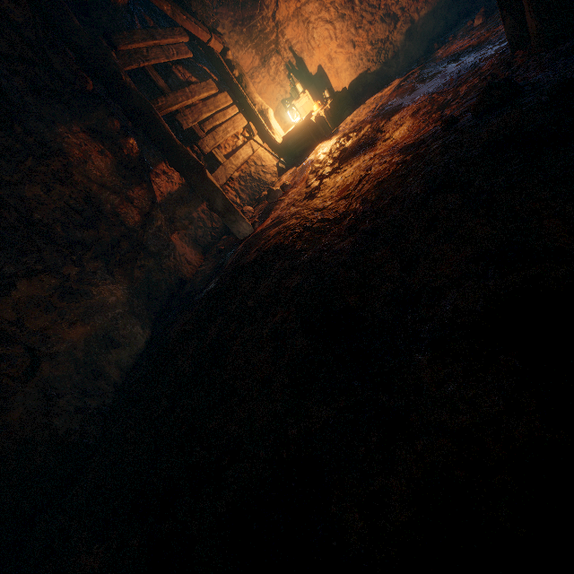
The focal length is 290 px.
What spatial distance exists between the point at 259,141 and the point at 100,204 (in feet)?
13.0

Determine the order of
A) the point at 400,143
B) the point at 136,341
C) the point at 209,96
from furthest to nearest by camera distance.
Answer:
the point at 209,96 > the point at 136,341 > the point at 400,143

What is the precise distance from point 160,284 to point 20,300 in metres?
1.72

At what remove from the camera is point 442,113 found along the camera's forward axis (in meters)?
3.17

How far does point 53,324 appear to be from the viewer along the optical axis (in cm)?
314

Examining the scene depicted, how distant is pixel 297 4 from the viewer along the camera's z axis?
644 centimetres

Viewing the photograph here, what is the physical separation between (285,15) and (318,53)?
1.09 meters

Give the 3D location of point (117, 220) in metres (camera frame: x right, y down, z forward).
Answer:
(-2.38, -0.94, 4.04)

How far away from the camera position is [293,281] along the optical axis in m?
2.31

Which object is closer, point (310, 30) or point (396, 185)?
point (396, 185)

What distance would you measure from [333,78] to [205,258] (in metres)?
5.79

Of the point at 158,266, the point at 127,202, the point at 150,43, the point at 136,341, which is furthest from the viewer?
the point at 150,43

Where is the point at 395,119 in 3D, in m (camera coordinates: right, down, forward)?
(1.51, -2.32, 3.99)

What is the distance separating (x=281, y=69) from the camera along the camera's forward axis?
752cm

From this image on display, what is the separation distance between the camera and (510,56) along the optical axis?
283 centimetres

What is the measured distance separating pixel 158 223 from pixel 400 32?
6.76 m

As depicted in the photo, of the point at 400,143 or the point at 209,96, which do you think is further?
the point at 209,96

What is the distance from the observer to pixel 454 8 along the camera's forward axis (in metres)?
6.11

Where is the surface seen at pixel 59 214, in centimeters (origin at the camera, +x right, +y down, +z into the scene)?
(-280, -89, 353)

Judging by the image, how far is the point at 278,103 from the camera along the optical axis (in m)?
8.07

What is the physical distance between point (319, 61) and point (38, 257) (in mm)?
7512

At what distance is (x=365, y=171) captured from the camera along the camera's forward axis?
124 inches

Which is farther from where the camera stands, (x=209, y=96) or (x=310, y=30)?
(x=310, y=30)
